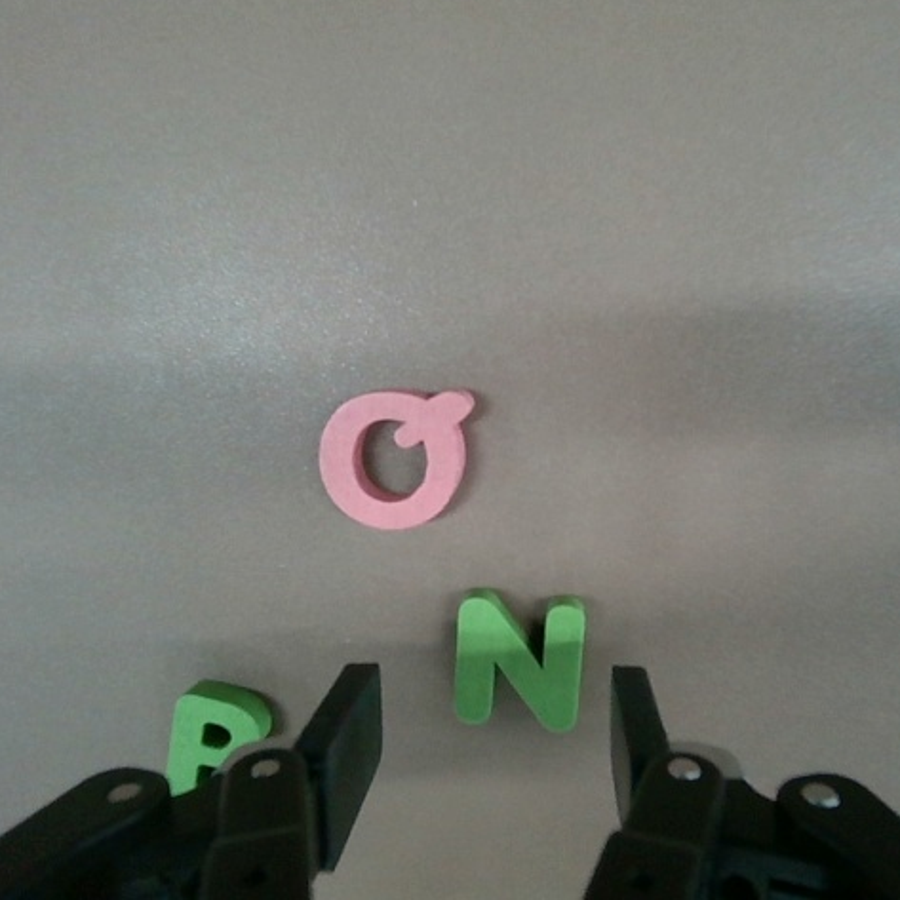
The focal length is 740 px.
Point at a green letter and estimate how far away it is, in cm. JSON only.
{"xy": [491, 642], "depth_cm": 17.2}
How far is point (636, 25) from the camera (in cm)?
15.8
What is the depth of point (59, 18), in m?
0.167
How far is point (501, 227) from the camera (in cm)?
16.6
